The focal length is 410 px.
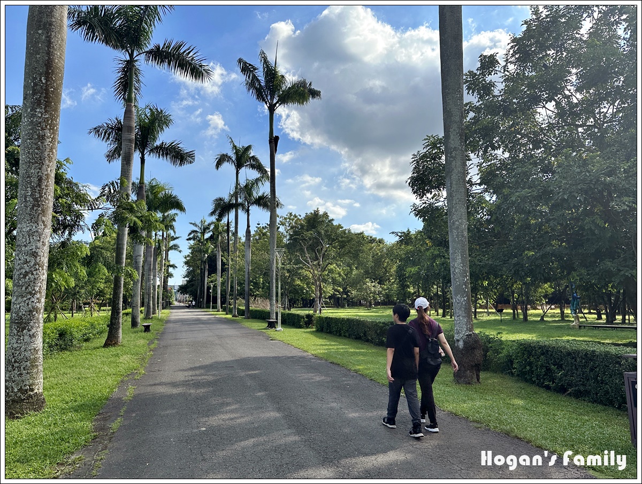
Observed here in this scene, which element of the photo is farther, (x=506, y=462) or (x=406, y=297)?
(x=406, y=297)

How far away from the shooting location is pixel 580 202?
34.7ft

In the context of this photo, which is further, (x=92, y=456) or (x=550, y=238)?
(x=550, y=238)

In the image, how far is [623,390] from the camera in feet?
21.9

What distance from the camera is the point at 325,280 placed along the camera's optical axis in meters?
45.0

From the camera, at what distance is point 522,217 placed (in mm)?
11273

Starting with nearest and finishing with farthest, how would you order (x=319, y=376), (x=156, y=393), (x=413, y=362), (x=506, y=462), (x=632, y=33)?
(x=506, y=462), (x=413, y=362), (x=156, y=393), (x=319, y=376), (x=632, y=33)

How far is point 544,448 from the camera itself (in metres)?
4.92

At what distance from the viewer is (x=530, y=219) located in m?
11.5

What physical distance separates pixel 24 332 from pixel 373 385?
20.9ft

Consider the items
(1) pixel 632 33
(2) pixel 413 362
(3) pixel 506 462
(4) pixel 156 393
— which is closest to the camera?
(3) pixel 506 462

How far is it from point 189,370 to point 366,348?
664 cm

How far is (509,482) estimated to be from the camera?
13.5ft

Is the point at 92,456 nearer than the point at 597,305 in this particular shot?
Yes

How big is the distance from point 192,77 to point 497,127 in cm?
1233

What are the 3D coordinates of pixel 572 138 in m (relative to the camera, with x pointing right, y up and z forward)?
(7.59, 3.12, 12.39)

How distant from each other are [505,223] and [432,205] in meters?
2.90

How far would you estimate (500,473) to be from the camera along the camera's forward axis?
4340mm

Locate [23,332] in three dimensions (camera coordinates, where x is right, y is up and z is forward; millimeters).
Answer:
(-4773, -1458, 6570)

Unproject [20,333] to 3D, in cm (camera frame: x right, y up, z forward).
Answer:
(-482, -146, 656)

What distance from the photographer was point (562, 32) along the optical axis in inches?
514

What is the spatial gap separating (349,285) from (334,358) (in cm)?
5042

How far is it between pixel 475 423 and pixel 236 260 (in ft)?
123
